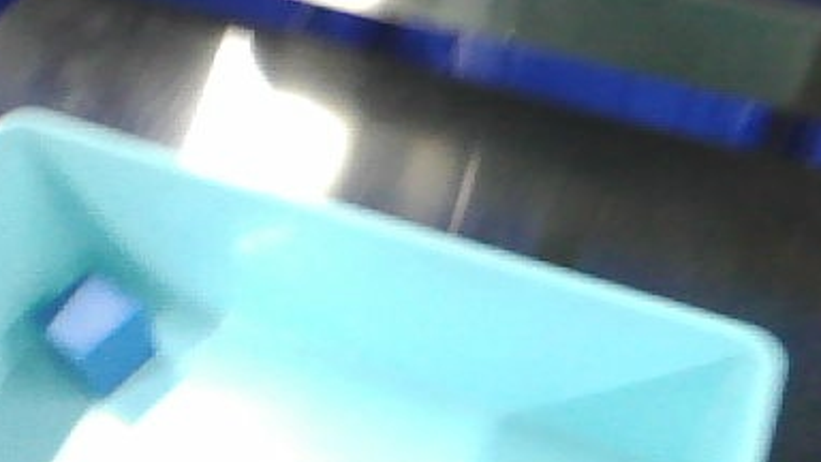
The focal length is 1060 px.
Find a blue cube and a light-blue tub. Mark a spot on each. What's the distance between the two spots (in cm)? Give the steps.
Blue cube: at (95, 332), depth ≈ 45.8 cm
Light-blue tub: at (687, 345), depth ≈ 38.3 cm
Gap in the image plane ≈ 23.7 cm
Depth gap = 45.8 - 38.3 = 7.5 cm
Distance = √(gap in the image plane² + depth gap²) = √(23.7² + 7.5²) = 24.9 cm
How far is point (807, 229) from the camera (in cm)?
54.6
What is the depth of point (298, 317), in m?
0.464
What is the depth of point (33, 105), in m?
0.614
